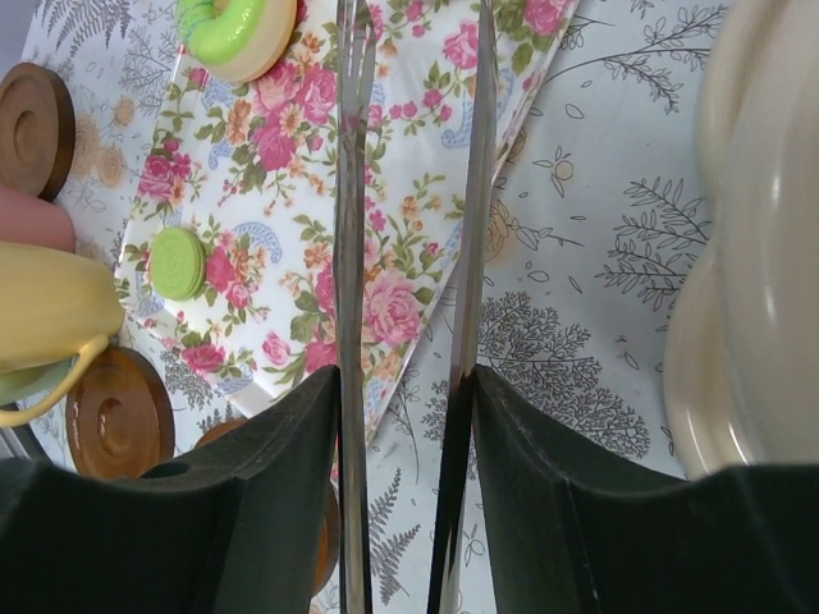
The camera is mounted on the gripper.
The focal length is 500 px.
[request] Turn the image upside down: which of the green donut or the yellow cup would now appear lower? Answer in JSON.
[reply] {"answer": "the green donut"}
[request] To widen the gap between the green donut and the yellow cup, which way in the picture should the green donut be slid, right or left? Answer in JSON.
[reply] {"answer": "right"}
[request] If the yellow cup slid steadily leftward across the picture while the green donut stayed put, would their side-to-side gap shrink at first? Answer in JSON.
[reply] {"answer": "no"}
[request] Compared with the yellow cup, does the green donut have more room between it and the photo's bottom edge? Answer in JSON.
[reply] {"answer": "yes"}
